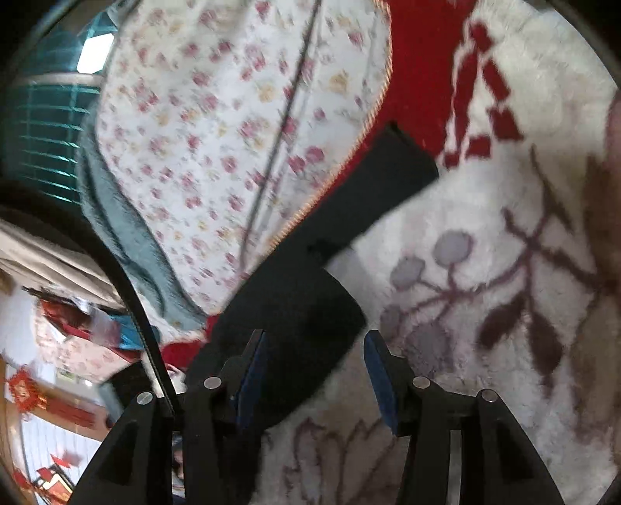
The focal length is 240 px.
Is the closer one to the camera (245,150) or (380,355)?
(380,355)

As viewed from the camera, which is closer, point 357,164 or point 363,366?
point 363,366

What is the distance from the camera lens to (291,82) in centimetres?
21.5

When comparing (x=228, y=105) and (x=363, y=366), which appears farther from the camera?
(x=228, y=105)

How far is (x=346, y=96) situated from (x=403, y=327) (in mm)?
248

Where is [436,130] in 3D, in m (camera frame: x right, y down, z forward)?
(0.103, -0.121, 0.153)

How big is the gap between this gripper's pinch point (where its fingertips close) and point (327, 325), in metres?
0.05

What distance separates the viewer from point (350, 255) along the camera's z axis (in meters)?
0.19

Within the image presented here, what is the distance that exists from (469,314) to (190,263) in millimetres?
531

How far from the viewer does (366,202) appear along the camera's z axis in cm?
19.1

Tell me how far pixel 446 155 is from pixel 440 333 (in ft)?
0.44

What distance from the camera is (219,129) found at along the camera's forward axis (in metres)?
0.30

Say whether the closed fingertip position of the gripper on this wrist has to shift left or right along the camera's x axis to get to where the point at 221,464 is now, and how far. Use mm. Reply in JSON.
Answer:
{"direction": "left", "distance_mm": 26}

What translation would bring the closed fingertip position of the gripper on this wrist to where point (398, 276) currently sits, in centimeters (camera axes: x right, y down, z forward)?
(5.2, -3.6, 1.3)

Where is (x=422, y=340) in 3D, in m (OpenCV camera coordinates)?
(0.057, 0.034, 0.111)

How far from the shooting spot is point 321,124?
0.24 meters

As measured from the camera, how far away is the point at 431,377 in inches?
3.85

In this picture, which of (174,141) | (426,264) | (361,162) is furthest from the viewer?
(174,141)

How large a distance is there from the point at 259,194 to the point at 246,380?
0.29m

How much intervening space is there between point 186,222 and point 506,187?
498 mm

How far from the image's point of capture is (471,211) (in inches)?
4.50

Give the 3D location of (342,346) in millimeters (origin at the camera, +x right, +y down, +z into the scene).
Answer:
(20, 48, 157)

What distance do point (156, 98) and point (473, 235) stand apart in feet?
1.60

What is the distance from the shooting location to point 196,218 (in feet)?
1.33

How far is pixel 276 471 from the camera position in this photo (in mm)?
150

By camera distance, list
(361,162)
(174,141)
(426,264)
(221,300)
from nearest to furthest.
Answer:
(426,264), (361,162), (174,141), (221,300)

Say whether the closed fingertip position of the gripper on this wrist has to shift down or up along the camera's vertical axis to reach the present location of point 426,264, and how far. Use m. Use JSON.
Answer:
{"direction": "up", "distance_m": 0.043}
